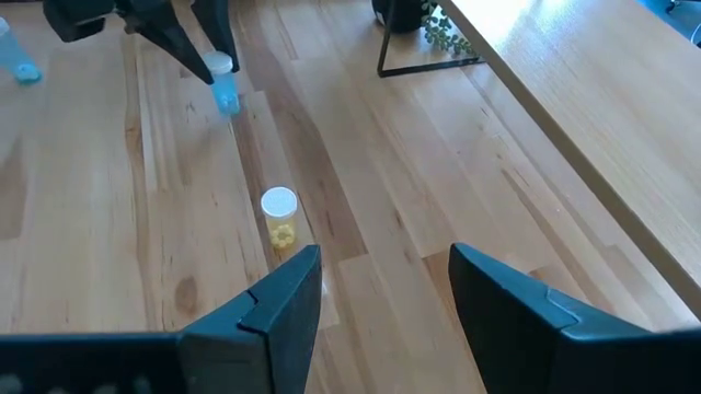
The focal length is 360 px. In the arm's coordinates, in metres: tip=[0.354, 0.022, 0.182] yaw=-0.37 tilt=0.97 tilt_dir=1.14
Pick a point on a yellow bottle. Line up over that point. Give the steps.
Yellow bottle: at (279, 217)
Spot straight below the gripper: (347, 368)
Error right in the image ≈ -0.056 m
Error up in the image ≈ 0.090 m
Image right, in the arm's axes = (cos(yaw), sin(yaw)) = (cos(-0.37), sin(-0.37)) = (0.932, -0.362)
Image up, in the arm's axes = (-sin(yaw), cos(yaw)) = (0.362, 0.932)
Move = error right × image right + error up × image up = -0.056 × (0.932, -0.362) + 0.090 × (0.362, 0.932) = (-0.020, 0.104) m
Target = tip + move = (0.354, 0.022) + (-0.020, 0.104) = (0.334, 0.126) m
Distance to move = √((-0.020)² + 0.104²) = 0.106 m
Lined up before the move (within 0.02 m)? 0.106 ≥ 0.02, so no
